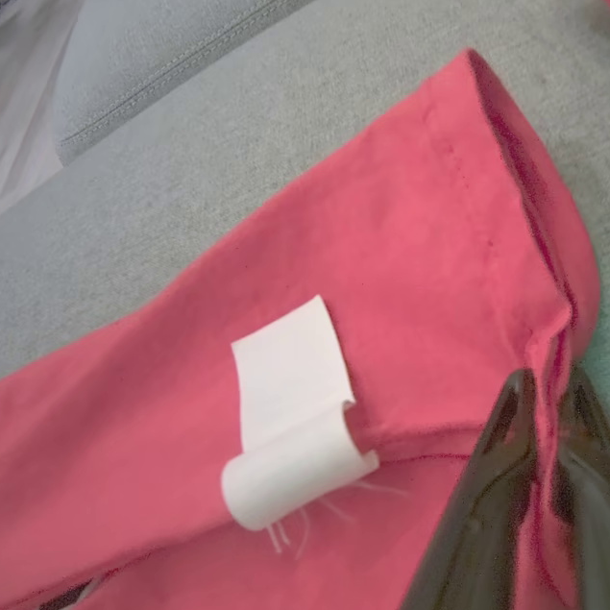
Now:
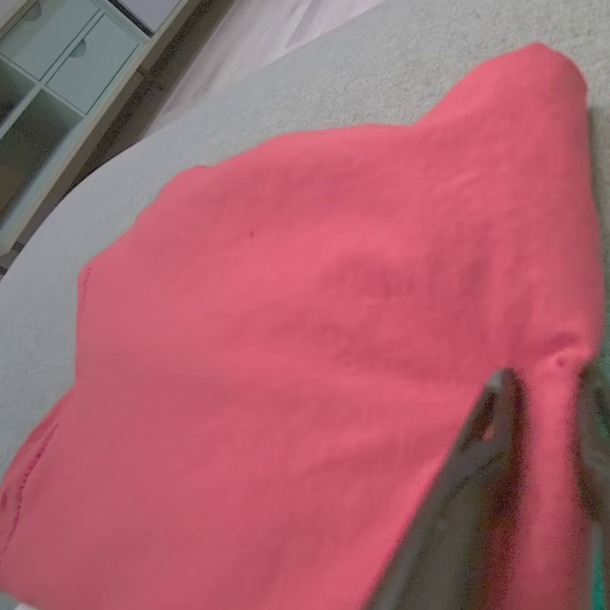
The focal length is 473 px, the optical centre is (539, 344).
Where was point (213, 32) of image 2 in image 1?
out of view
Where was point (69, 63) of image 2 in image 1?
out of view
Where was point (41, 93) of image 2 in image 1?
out of view
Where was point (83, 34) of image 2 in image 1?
out of view
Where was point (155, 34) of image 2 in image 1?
out of view
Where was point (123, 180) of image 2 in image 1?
out of view
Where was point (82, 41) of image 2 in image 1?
out of view
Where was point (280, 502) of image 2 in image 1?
out of view
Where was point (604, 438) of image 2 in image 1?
on the gripper
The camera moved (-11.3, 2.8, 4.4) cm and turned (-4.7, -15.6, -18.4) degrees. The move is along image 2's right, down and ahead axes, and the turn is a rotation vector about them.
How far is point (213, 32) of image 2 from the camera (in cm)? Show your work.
Same point in image 1: out of view, so can't triangulate
Estimated depth: about 202.9 cm
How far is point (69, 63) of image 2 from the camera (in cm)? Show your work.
Same point in image 1: out of view, so can't triangulate
Estimated depth: about 154.2 cm
